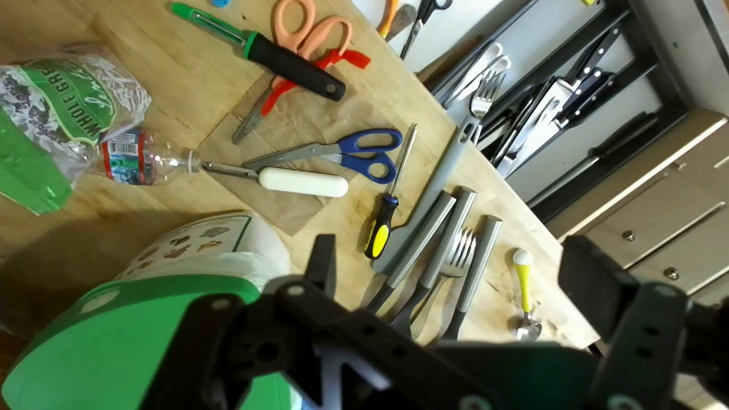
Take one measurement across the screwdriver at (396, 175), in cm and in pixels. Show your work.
Real size ≈ 19.1 cm
Endpoints: (372, 259), (411, 125)
Size in pixels = √((411 - 372)² + (259 - 125)²) = 140 px
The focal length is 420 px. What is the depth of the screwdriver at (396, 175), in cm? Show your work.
Distance = focal length · real size / size in pixels = 420 · 19.1 / 140 = 57.3 cm
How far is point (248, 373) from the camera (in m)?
0.112
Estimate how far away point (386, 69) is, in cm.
48.9
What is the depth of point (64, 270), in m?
0.582
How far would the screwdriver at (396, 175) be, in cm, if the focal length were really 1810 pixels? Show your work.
Distance = focal length · real size / size in pixels = 1810 · 19.1 / 140 = 246.9 cm
